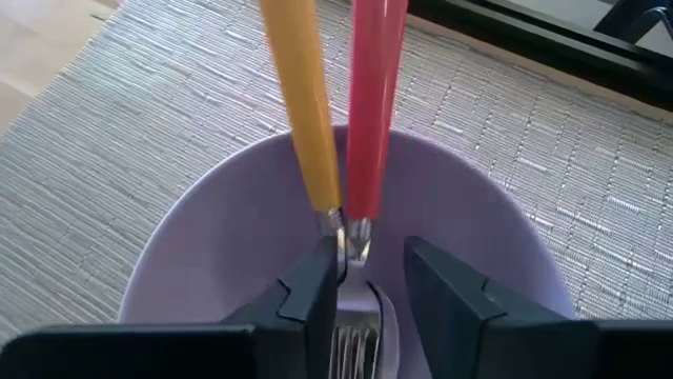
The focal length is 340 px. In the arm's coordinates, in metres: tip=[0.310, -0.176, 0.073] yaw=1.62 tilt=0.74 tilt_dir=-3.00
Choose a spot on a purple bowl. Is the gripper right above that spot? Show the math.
Purple bowl: pixel (237, 230)
Spot straight below the gripper: (374, 280)
Error right in the picture ≈ -0.058 m
Error up in the picture ≈ 0.016 m
Picture right, in the arm's axes = (cos(yaw), sin(yaw)) = (cos(1.62), sin(1.62)) = (-0.049, 0.999)
Picture up, in the arm's axes = (-sin(yaw), cos(yaw)) = (-0.999, -0.049)
Move = error right × picture right + error up × picture up = -0.058 × (-0.049, 0.999) + 0.016 × (-0.999, -0.049) = (-0.013, -0.059) m
New position = tip + move = (0.310, -0.176) + (-0.013, -0.059) = (0.297, -0.235) m
Length of the move = √((-0.013)² + (-0.059)²) = 0.060 m
Lined up (within 0.02 m)? 0.060 ≥ 0.02, so no
